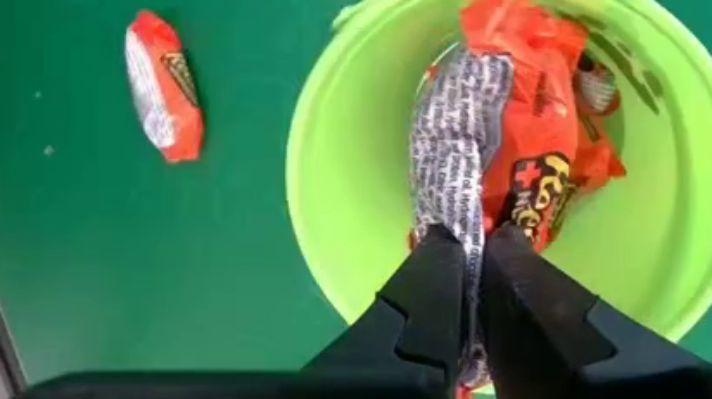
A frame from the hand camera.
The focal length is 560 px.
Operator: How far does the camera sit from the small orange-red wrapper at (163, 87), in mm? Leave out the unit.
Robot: 303
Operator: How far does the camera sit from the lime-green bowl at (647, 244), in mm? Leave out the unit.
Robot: 216
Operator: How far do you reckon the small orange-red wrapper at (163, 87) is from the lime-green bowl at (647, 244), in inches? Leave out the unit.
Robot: 10.0
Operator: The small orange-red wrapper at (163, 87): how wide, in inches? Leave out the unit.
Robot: 1.3
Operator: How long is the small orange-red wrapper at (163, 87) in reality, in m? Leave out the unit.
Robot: 0.083
